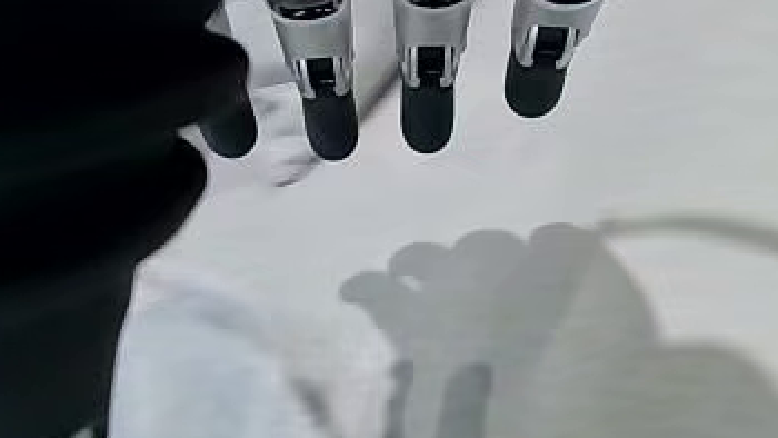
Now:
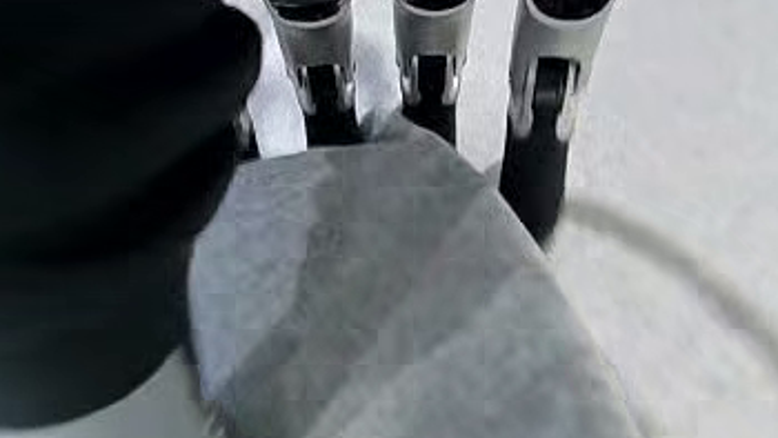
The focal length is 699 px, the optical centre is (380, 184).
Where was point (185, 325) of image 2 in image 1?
on the gripper
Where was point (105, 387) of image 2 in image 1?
on the gripper
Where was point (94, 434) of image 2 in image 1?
on the gripper
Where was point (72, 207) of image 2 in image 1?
on the gripper
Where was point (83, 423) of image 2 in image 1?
on the gripper
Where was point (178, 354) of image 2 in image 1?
on the gripper
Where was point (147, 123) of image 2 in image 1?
on the gripper
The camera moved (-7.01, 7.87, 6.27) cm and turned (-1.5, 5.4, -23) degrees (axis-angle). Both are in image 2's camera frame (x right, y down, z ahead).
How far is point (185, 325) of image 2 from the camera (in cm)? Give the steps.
Match in image 1: it moves with the camera, so can't triangulate
Depth ≈ 9.1 cm
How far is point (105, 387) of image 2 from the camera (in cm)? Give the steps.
Match in image 1: it moves with the camera, so can't triangulate
Depth ≈ 8.1 cm
